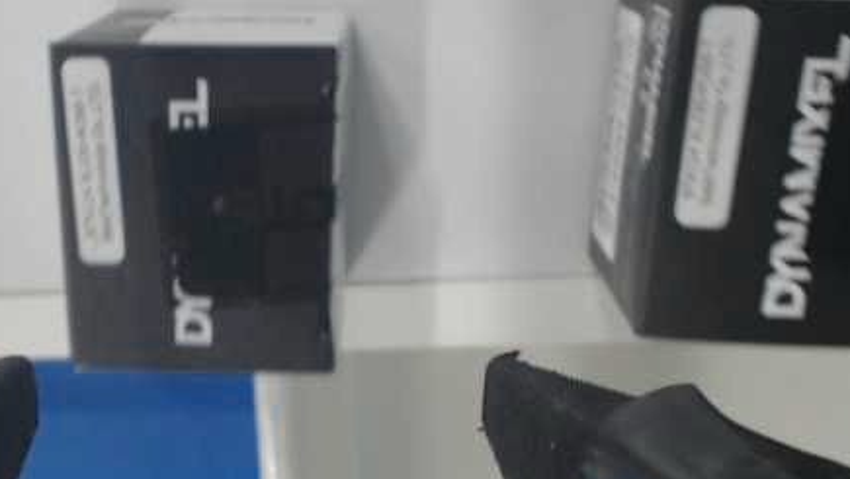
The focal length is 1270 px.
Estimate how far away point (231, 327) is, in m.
0.223
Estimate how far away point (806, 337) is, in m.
0.214
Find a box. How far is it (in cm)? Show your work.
Pixel: (194, 216)
Endpoints: (62, 190), (337, 192)
Span in pixels = sqrt((337 - 62)^2 + (192 - 190)^2) = 275 px
Actual span ≈ 4.7 cm
Depth = focal length * actual span / span in pixels = 1270 * 4.7 / 275 = 21.7 cm
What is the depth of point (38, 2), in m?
0.257
